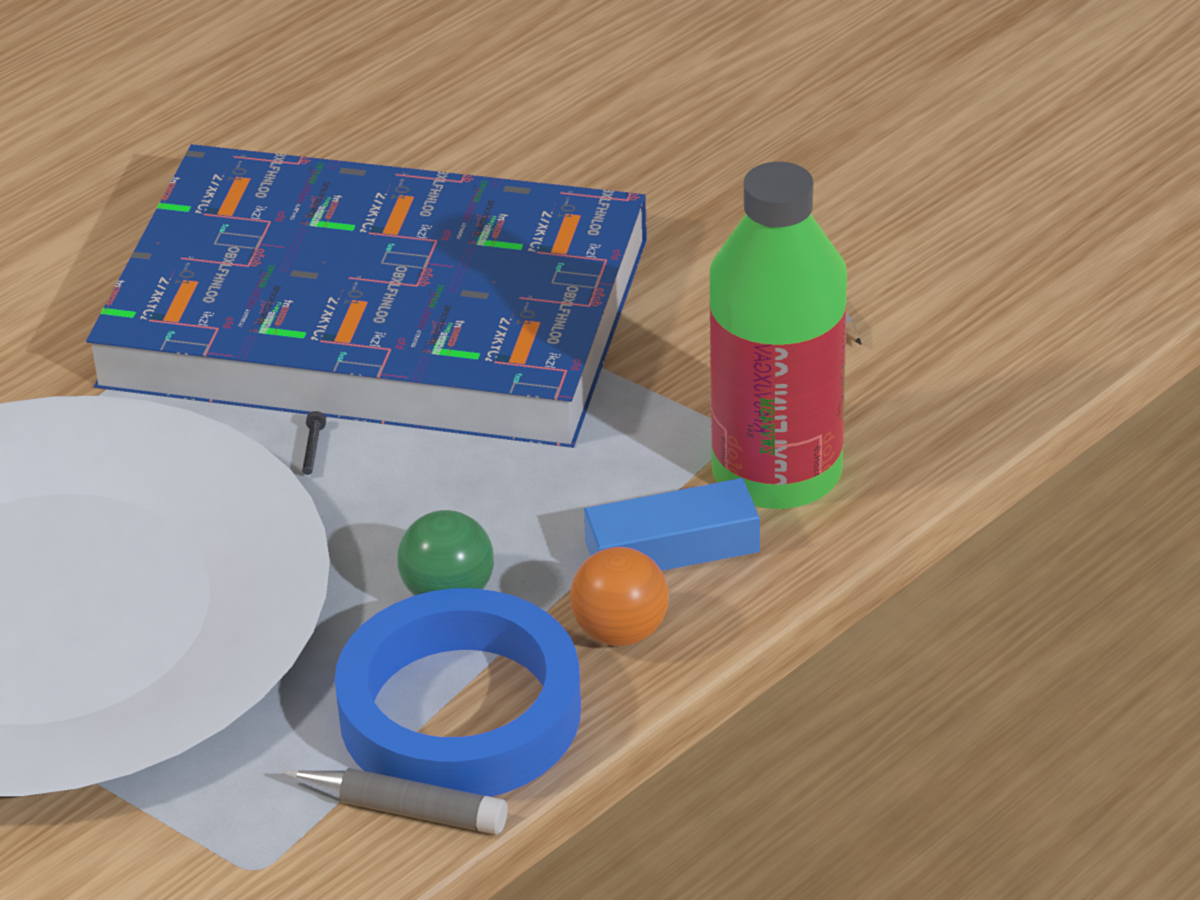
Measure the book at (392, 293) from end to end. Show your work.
True size ≈ 24.0 cm
Edge pixels: (128, 261), (617, 322)
Apparent size = √((617 − 128)² + (322 − 261)²) = 493 px
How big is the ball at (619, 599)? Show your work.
True size ≈ 4.2 cm
Edge pixels: (619, 547), (619, 645)
Apparent size = 645 − 547 = 98 px
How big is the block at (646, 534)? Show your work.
True size ≈ 7.7 cm
Edge pixels: (587, 546), (757, 514)
Apparent size = √((757 − 587)² + (546 − 514)²) = 173 px
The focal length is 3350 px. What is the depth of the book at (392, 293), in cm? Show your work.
Distance from the camera = focal length × true size ÷ apparent size = 3350 × 24.0 ÷ 493 = 163.1 cm
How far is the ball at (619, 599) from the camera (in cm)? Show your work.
Distance from the camera = focal length × true size ÷ apparent size = 3350 × 4.2 ÷ 98 = 143.6 cm
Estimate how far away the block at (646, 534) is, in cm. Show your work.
Distance from the camera = focal length × true size ÷ apparent size = 3350 × 7.7 ÷ 173 = 149.1 cm
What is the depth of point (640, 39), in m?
1.815
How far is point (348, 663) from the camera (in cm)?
142.6
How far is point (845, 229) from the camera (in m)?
1.683
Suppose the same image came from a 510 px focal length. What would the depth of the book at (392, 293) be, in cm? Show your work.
Distance from the camera = focal length × true size ÷ apparent size = 510 × 24.0 ÷ 493 = 24.8 cm
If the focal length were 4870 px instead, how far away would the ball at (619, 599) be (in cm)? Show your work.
Distance from the camera = focal length × true size ÷ apparent size = 4870 × 4.2 ÷ 98 = 208.7 cm
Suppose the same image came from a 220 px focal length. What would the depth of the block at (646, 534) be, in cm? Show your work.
Distance from the camera = focal length × true size ÷ apparent size = 220 × 7.7 ÷ 173 = 9.8 cm
